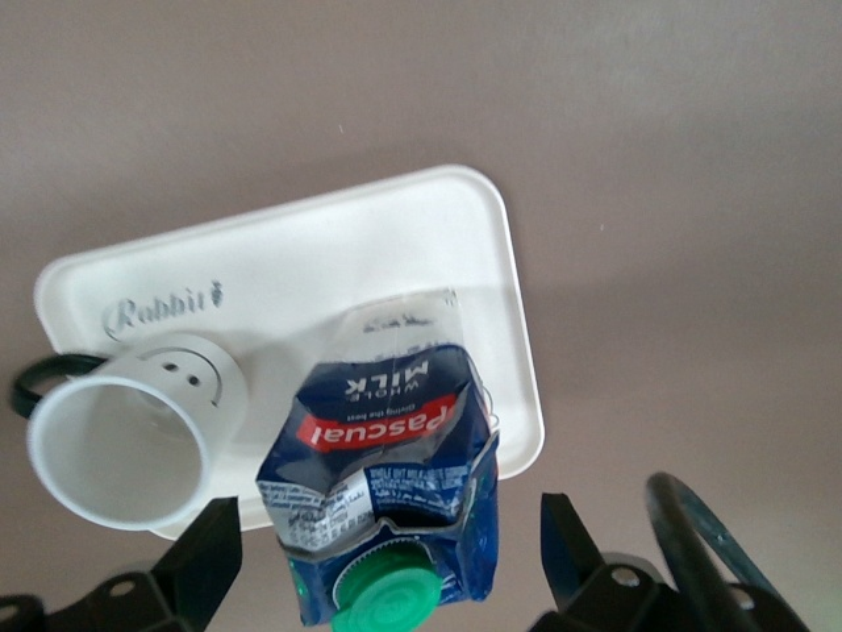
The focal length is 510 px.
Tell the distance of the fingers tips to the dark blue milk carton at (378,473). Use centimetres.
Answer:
1.6cm
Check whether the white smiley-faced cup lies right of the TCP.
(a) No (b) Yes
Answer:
a
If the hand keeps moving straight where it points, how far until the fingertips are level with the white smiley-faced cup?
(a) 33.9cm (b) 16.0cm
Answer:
b
